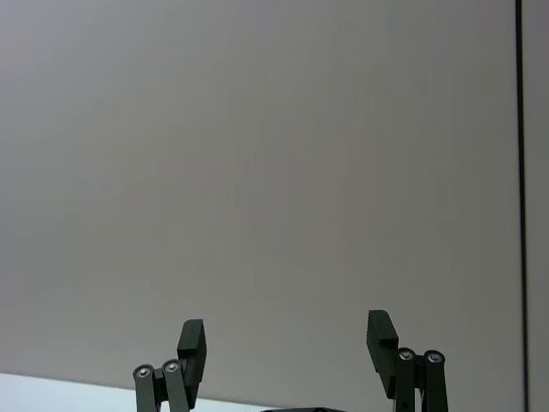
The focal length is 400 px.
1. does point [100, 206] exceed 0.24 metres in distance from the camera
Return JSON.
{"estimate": true}
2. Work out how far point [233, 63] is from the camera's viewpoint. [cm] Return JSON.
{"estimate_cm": 36.2}
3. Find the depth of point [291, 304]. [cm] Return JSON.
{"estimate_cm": 41.3}
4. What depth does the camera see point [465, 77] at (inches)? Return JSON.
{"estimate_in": 11.8}
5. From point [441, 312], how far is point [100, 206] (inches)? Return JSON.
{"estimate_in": 15.2}
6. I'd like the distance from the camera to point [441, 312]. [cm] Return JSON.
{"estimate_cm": 35.8}
